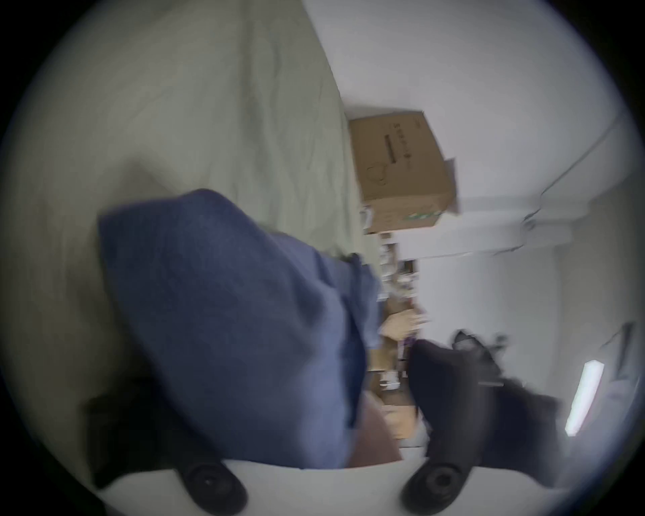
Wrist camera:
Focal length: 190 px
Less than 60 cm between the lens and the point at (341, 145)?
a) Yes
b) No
a
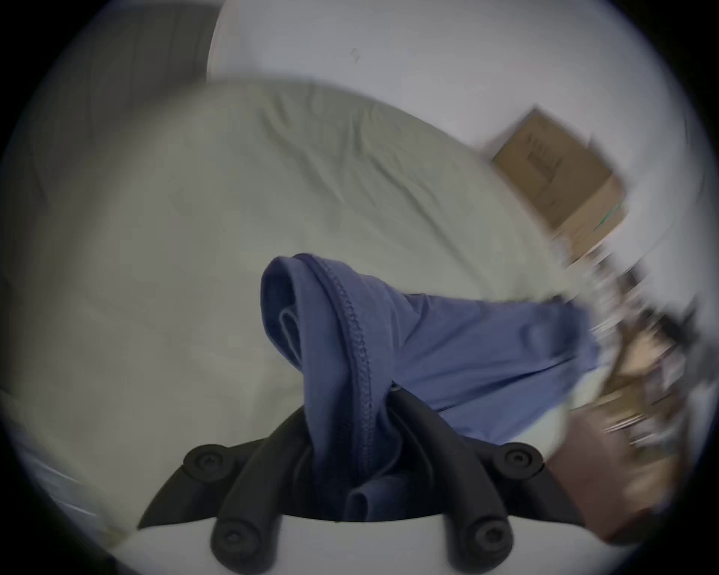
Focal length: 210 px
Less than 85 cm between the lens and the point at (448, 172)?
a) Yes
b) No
a
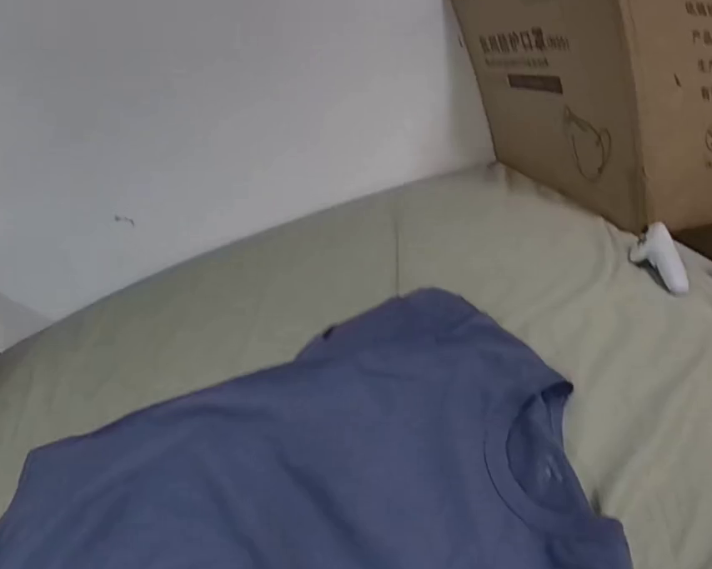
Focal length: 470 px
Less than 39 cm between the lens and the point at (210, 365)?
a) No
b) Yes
a
